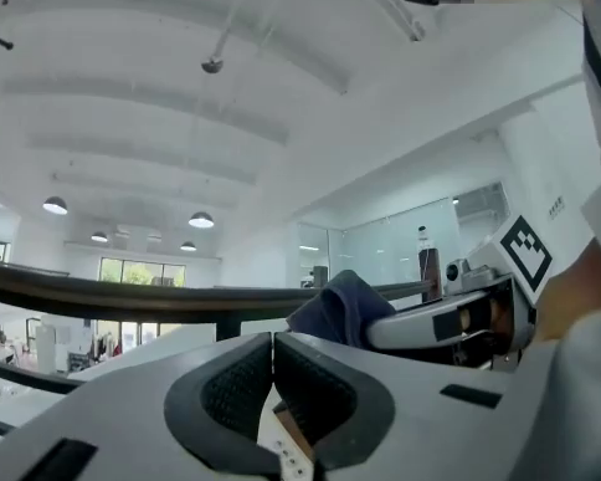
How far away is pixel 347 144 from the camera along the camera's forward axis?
10.881 feet

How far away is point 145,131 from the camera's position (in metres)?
2.953

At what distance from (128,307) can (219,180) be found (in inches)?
216.56

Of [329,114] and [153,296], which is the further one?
[329,114]

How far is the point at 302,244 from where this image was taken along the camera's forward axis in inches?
207.39

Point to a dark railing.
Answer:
(60, 288)

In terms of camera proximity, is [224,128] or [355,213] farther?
[355,213]

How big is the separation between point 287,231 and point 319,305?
4.723 metres

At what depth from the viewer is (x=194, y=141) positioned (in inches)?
142.53

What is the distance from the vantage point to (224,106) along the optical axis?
309.0 centimetres

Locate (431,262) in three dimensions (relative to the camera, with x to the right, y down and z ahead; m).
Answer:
(1.215, 0.197, 1.599)

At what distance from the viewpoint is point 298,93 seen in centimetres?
309.2

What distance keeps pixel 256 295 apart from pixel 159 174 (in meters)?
5.619

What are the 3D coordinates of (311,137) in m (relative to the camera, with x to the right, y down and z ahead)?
(0.281, -2.300, 3.949)

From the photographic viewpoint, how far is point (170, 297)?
0.995 feet

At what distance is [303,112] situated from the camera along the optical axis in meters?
3.548

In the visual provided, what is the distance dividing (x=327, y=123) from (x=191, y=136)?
2981 mm

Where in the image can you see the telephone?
[292, 461]

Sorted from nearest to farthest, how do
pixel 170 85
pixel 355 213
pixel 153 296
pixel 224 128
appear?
pixel 153 296
pixel 170 85
pixel 224 128
pixel 355 213
